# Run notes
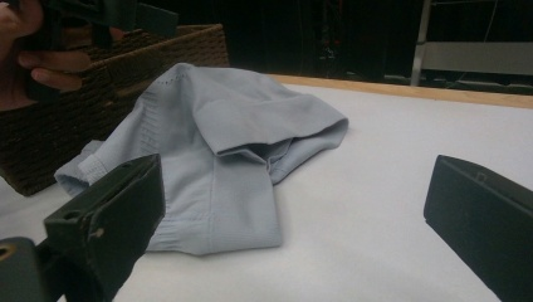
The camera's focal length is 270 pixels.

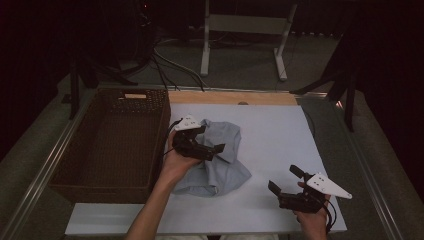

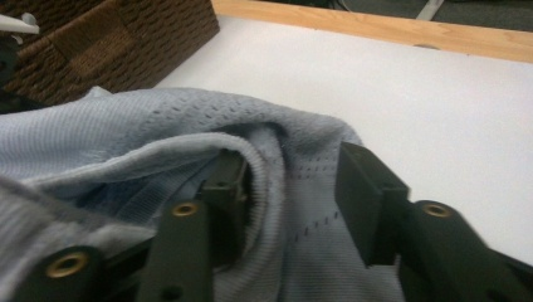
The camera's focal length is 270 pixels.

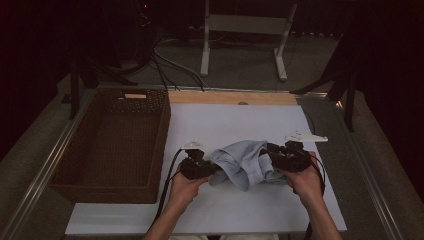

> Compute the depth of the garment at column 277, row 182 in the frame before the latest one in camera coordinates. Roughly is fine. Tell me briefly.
It's 100 millimetres away.
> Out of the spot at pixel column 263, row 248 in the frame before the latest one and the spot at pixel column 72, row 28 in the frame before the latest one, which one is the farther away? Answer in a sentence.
The spot at pixel column 72, row 28 in the frame before the latest one is farther.
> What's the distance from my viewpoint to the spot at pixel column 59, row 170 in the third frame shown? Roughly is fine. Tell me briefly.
Maybe 106 millimetres.
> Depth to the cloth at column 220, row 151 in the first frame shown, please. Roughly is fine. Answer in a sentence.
The camera is 238 millimetres from the cloth at column 220, row 151 in the first frame shown.
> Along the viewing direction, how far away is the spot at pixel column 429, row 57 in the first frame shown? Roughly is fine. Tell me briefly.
The depth is 1522 millimetres.
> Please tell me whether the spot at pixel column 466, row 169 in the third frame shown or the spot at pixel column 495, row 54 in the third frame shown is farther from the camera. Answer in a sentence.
The spot at pixel column 495, row 54 in the third frame shown is the farther one.
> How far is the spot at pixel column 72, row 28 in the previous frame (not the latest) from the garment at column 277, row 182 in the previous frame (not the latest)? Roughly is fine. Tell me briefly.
It comes to 320 millimetres.
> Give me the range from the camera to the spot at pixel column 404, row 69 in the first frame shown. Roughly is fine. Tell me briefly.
About 1657 millimetres from the camera.
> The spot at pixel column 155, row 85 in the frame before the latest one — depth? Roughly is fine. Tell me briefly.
Its depth is about 398 millimetres.
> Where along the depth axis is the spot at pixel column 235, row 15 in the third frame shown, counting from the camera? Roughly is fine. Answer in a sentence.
The spot at pixel column 235, row 15 in the third frame shown sits about 521 millimetres away.
